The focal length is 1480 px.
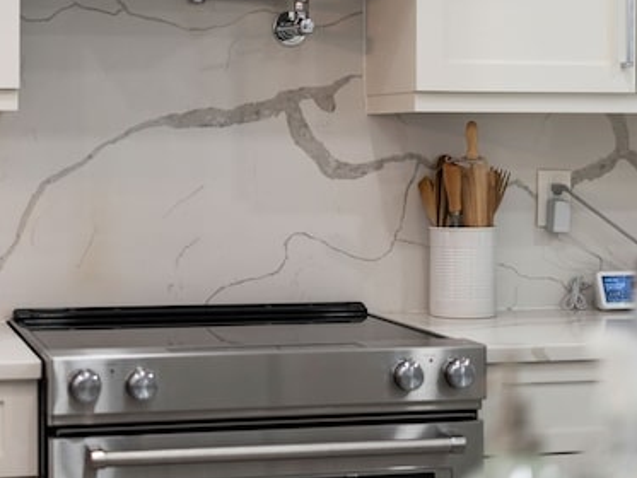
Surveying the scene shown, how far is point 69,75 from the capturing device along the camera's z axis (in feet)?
9.88

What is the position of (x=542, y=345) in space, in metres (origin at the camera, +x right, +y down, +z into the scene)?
(0.41, 0.19, 2.74)

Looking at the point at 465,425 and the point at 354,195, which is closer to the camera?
the point at 465,425

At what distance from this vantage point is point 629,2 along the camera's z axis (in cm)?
300

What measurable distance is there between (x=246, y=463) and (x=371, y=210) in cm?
86

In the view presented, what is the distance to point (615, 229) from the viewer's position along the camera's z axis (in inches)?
134

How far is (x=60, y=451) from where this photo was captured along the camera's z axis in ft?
7.99

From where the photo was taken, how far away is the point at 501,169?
3.30 metres

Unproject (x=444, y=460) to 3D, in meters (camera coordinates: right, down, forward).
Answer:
(0.22, 0.39, 2.63)

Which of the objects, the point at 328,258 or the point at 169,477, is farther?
the point at 328,258

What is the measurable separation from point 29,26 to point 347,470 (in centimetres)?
112

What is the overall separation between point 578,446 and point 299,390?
584 mm

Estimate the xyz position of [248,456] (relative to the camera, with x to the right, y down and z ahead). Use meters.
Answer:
(-0.12, 0.37, 2.50)

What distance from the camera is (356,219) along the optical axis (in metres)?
3.21

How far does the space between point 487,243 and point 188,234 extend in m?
0.63

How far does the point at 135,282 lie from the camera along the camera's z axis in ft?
10.1

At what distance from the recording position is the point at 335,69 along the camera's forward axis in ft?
10.4

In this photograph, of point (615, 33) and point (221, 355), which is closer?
point (221, 355)

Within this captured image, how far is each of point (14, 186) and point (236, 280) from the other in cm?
51

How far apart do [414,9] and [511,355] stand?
2.30 feet

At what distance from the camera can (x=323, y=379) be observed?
2555 millimetres
